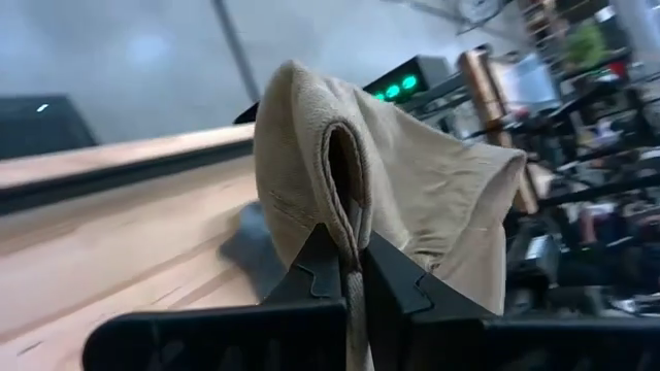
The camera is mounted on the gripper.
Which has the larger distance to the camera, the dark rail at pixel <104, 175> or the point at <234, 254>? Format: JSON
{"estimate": "point at <234, 254>"}
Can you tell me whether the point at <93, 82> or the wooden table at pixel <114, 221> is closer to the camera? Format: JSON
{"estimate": "wooden table at pixel <114, 221>"}
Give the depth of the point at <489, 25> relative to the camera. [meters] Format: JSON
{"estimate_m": 4.764}
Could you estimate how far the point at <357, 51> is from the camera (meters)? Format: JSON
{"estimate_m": 2.629}
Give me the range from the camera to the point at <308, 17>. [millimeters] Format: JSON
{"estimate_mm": 2291}
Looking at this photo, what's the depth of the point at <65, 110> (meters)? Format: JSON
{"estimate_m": 0.673}
